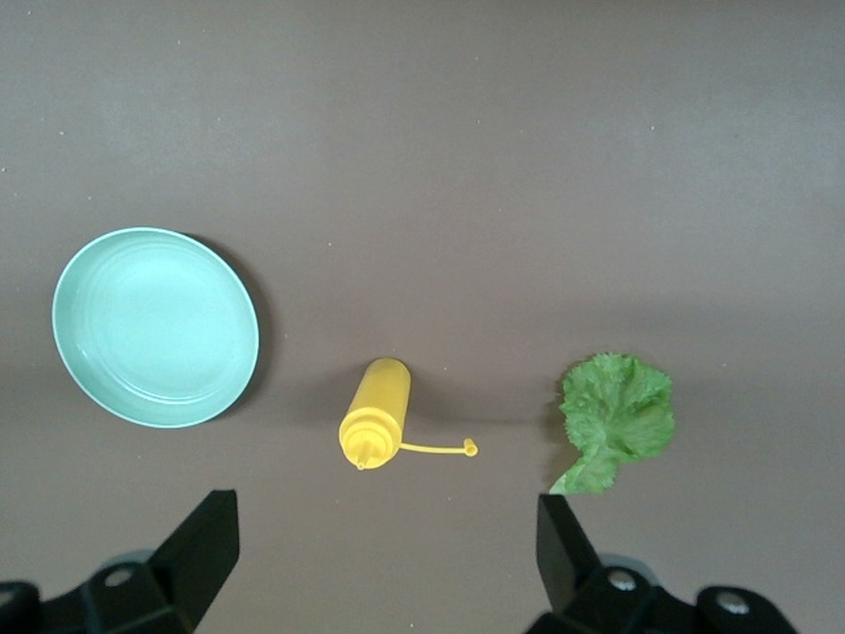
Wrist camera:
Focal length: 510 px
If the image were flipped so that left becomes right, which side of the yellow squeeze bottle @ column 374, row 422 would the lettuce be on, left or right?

Left.

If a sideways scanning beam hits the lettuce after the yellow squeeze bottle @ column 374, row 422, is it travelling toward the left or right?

Right.

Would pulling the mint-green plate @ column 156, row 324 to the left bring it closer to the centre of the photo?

No.

